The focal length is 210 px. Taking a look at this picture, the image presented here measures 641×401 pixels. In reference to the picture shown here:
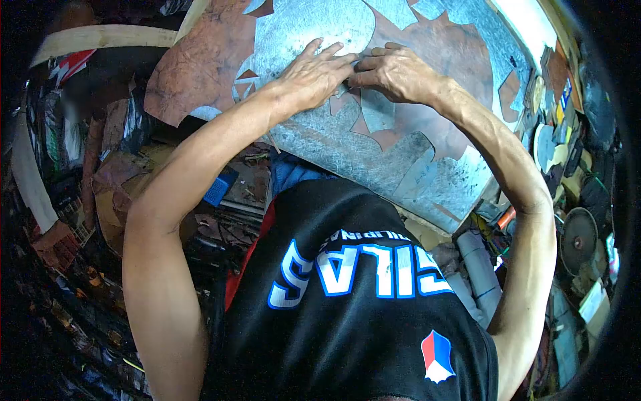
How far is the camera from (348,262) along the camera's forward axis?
21.0 cm

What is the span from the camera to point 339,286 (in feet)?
0.61

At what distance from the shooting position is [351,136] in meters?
0.38

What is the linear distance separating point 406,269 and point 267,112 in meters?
0.25

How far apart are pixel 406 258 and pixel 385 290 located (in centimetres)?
4.8

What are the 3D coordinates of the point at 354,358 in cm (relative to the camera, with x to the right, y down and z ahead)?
(4.5, 17.6, 17.6)

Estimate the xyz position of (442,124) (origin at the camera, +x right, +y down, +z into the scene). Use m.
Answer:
(0.273, -0.164, 0.355)

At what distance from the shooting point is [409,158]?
40.5 cm

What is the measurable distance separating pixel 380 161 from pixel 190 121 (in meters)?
0.40

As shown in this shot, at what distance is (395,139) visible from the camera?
38.2 centimetres

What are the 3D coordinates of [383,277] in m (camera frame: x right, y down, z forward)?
(0.078, 0.085, 0.210)

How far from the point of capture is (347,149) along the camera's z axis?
39.4cm

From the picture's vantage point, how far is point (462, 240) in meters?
1.60

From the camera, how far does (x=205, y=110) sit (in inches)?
12.96

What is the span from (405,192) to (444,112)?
0.25 metres

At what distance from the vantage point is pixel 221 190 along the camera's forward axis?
1.29 meters
